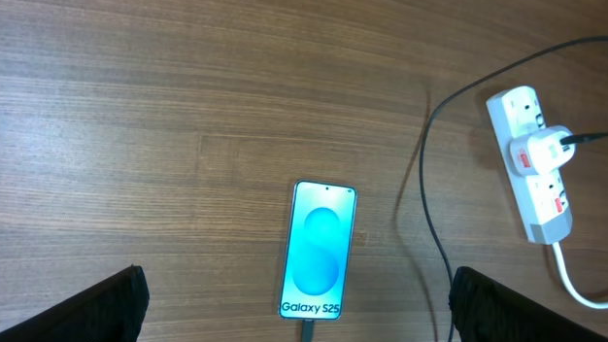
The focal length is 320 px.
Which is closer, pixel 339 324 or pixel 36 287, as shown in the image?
pixel 36 287

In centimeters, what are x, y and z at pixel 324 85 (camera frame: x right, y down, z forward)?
(2.3, -9.5, 35.4)

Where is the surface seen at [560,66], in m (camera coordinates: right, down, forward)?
(0.369, -0.150, 0.450)

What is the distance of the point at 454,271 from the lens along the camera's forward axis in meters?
0.392

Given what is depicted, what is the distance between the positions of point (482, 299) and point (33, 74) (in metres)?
0.374

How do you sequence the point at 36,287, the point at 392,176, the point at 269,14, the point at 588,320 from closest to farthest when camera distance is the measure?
the point at 36,287
the point at 269,14
the point at 392,176
the point at 588,320

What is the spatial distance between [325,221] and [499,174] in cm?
25.2

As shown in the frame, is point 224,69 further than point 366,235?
No

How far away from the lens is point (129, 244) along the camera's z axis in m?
0.298

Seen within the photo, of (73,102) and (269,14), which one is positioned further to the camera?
(269,14)

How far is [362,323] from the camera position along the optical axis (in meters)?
0.358

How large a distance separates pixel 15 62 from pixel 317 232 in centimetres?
32.3

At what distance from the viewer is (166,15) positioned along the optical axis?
1.026ft

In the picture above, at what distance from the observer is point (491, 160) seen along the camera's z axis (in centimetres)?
41.3

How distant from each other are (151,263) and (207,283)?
5.7cm

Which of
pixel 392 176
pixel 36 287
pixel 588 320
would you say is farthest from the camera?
pixel 588 320

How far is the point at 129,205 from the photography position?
11.78 inches

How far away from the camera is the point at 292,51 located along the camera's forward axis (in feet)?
1.135

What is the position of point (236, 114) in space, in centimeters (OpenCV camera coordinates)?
(-7.0, -5.9, 32.8)

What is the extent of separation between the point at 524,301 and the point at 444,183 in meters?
0.346

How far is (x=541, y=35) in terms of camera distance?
0.441 metres

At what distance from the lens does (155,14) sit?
12.22 inches

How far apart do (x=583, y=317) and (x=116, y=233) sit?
2.020 feet
